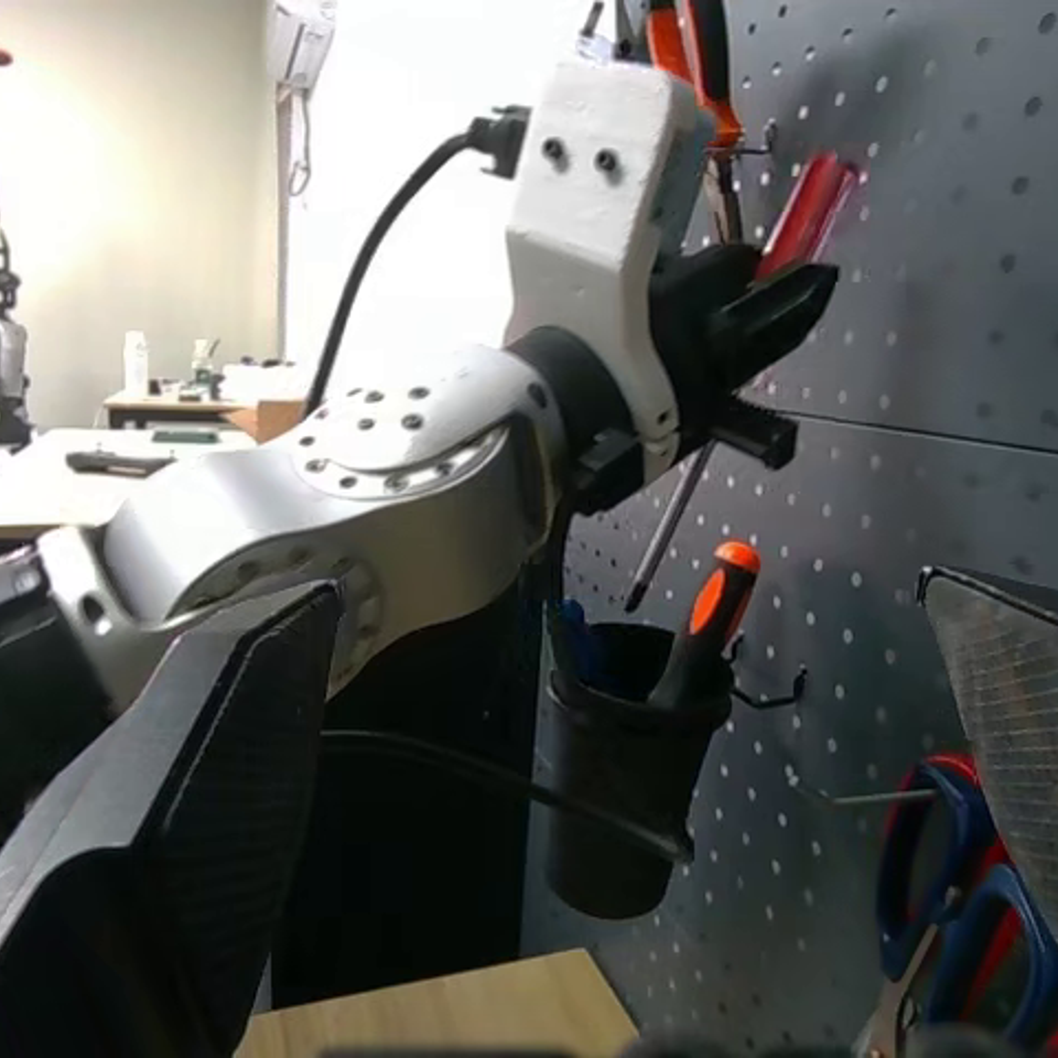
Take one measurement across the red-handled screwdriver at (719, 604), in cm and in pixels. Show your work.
Physical size ~ 8.1 cm
Edges: (672, 709), (747, 545)
Size in the image = sqrt((747 - 672)**2 + (709 - 545)**2) = 180 px
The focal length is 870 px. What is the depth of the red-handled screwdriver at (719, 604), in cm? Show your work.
Distance from the camera = focal length * physical size / size in the image = 870 * 8.1 / 180 = 39.1 cm
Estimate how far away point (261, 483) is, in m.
0.19
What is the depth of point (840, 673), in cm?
35.9
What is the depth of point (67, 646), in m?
0.18
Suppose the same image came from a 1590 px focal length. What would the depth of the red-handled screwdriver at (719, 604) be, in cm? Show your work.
Distance from the camera = focal length * physical size / size in the image = 1590 * 8.1 / 180 = 71.5 cm
